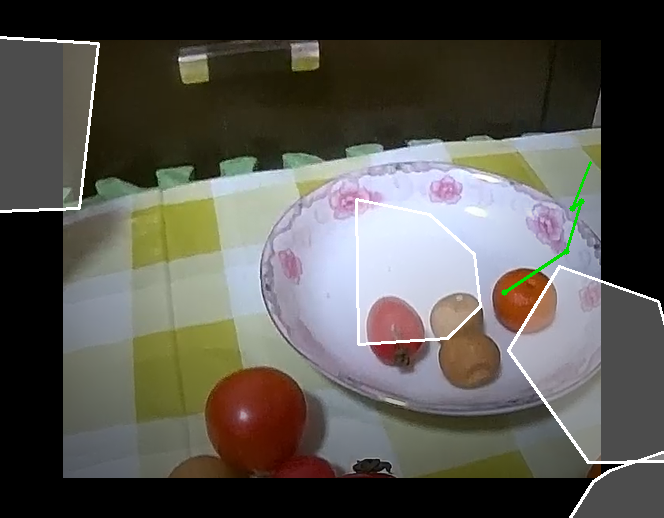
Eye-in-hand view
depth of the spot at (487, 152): 42.7 centimeters
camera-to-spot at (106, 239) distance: 36.4 centimeters
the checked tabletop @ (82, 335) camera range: 30.2 centimeters
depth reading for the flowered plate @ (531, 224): 33.6 centimeters
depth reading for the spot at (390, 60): 40.4 centimeters
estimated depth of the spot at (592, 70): 42.7 centimeters
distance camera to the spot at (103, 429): 25.5 centimeters
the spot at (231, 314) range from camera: 31.3 centimeters
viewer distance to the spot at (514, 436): 25.2 centimeters
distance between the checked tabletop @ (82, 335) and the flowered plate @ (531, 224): 26.3 centimeters
